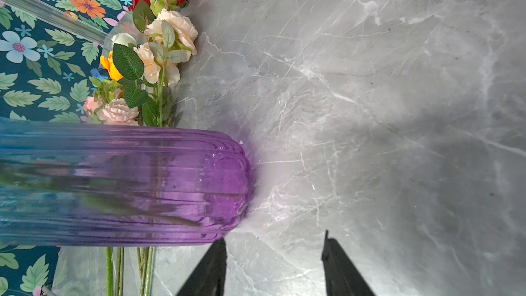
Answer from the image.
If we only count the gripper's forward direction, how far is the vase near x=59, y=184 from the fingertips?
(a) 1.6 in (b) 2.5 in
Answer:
b
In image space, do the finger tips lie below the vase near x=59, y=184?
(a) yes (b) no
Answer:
a
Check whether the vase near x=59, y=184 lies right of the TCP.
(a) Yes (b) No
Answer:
b
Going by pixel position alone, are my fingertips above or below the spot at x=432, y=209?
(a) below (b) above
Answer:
a
